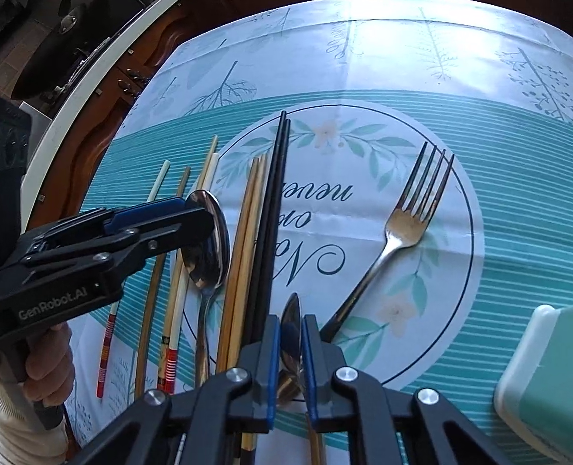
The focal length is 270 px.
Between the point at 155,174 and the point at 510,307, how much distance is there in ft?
0.99

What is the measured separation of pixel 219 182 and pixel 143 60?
543 mm

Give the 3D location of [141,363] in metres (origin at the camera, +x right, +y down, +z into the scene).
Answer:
(-0.113, 0.099, 0.166)

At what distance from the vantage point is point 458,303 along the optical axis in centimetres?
10.9

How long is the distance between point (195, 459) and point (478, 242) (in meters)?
0.15

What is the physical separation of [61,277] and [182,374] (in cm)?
11.5

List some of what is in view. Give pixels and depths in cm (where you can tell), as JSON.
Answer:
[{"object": "small spoon", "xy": [291, 324]}, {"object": "green container", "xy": [571, 380]}, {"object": "fork", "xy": [406, 223], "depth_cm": 13.4}]

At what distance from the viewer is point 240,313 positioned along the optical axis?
0.15m

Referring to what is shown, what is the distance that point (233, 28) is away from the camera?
1.080 feet

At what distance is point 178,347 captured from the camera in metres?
0.16

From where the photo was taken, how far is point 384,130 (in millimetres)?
159

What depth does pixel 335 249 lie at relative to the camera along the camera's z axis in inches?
5.67

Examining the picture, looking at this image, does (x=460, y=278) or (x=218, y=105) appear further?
(x=218, y=105)

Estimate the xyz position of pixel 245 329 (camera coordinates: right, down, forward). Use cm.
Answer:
(-2.3, 5.4, 14.2)

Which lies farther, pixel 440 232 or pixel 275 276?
pixel 275 276

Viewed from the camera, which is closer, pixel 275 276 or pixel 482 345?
pixel 482 345

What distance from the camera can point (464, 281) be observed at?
0.11m

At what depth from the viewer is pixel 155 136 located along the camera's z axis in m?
0.27
